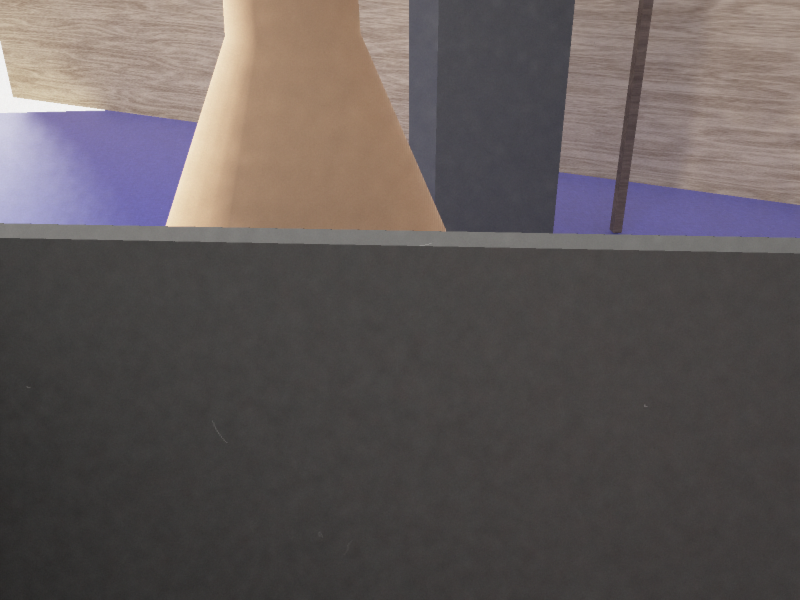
Input: So how far is the point at column 67, row 0 from the point at column 289, row 78? In cm, please.
Output: around 478.2 cm
Input: How far from the camera would you say the point at column 548, row 433 is? In cm, please.
Output: around 11.1 cm
Input: What distance separates the point at column 67, row 0 from the camera? In cm, please.
Output: around 422.8 cm
Input: Depth to the point at column 264, row 182, please. In cm, please.
Output: around 16.3 cm
Input: Between the point at column 264, row 182 and the point at column 626, row 224, how far is it? In cm, please.
Output: around 260.1 cm
Input: Is the camera more than 400 cm away from the point at column 626, row 224? Yes or no?
Output: no
